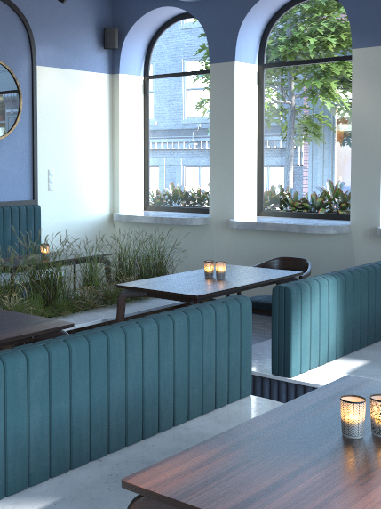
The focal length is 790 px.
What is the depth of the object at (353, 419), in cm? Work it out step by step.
Edge pixels: (353, 395), (352, 438)
Actual size ≈ 13.8 cm
Size in the image = √((353 − 352)² + (438 − 395)²) = 43 px
Depth = focal length × actual size / size in the image = 790 × 13.8 / 43 = 253.5 cm
